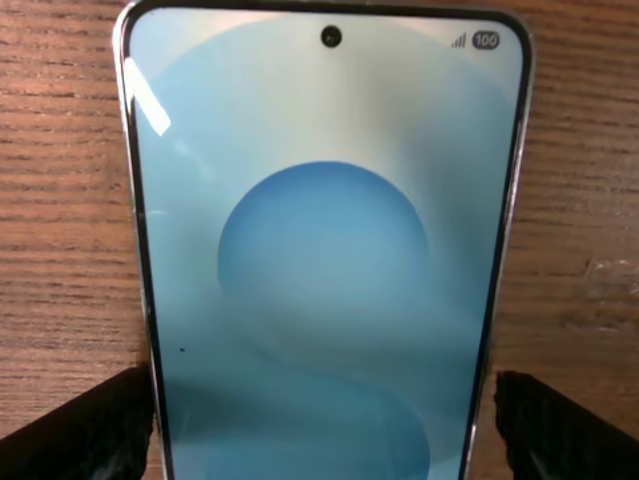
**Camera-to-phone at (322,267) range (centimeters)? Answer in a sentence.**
The distance between the lens and the phone at (322,267) is 8.7 cm.

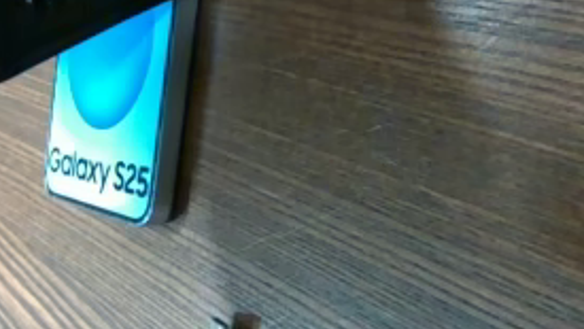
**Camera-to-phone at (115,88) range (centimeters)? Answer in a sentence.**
The distance between the lens and the phone at (115,88) is 20.4 cm.

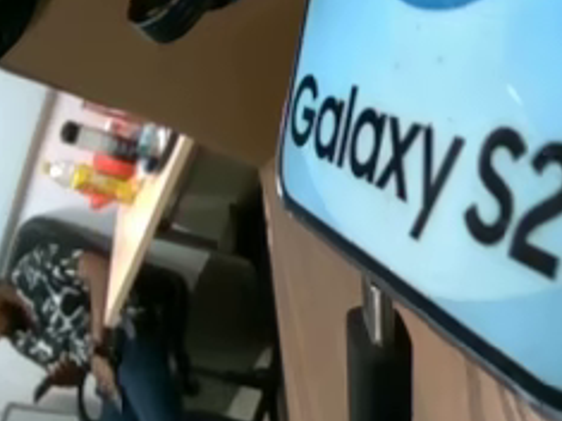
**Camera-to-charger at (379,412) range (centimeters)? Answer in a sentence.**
The distance between the lens and the charger at (379,412) is 8.6 cm.

